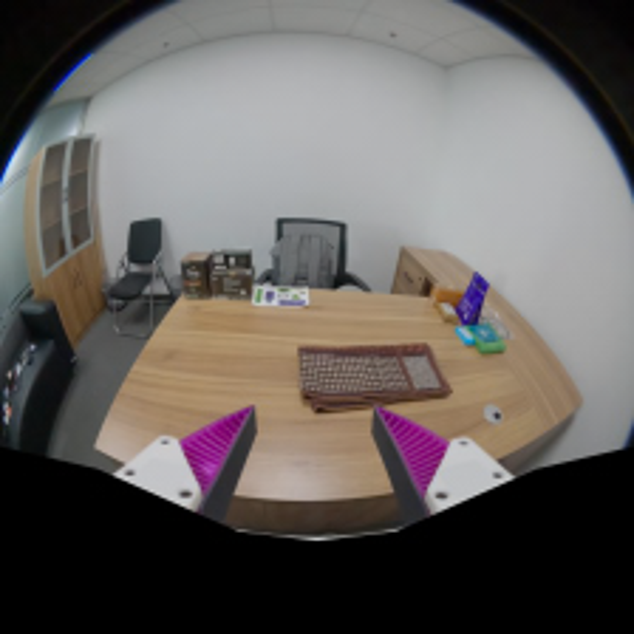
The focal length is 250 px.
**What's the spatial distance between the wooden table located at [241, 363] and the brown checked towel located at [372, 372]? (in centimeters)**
~31.4 cm

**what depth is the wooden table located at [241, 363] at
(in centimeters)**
~57.6 cm

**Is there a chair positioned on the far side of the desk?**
Yes, there is a chair on the far side of the desk.

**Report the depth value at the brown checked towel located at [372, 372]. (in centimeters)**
~57.2 cm

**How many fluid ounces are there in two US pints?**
There are 32 US fluid ounces in two US pints.

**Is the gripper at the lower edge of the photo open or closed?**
The gripper is open.

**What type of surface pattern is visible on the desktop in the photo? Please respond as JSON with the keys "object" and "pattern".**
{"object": "desktop", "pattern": "wood grain"}

